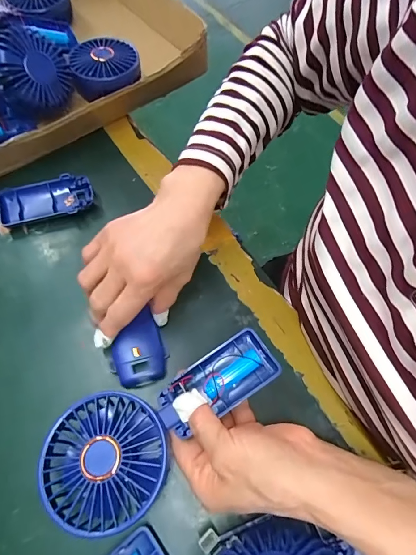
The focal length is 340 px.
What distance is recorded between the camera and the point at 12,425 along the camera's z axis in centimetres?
28.7

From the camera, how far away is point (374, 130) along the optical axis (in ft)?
0.709

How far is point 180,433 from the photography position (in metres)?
0.254

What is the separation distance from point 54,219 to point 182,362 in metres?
0.206

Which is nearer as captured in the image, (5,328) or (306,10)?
(306,10)

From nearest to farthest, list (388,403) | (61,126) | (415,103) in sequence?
1. (415,103)
2. (388,403)
3. (61,126)

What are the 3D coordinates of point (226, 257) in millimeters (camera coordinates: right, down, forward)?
(19, -21, 355)

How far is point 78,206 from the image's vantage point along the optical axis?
1.203 feet

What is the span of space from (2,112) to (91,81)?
0.116 m

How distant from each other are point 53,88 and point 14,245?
0.196 meters

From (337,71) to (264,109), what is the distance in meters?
0.066

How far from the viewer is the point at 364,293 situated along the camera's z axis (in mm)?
223

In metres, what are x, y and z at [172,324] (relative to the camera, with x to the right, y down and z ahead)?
(-0.032, 0.043, 0.316)

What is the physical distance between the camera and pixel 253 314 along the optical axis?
0.329 meters

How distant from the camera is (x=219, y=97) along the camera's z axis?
1.015ft

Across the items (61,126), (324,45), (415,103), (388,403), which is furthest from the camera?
(61,126)

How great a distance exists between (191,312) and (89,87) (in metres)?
0.319

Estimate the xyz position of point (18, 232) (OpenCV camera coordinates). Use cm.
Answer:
(-20.0, -4.8, 36.2)

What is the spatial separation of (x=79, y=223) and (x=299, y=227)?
3.611ft

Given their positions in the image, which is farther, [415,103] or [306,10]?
[306,10]

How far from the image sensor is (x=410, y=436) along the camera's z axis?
205 millimetres

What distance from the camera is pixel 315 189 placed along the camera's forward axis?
1.350 metres
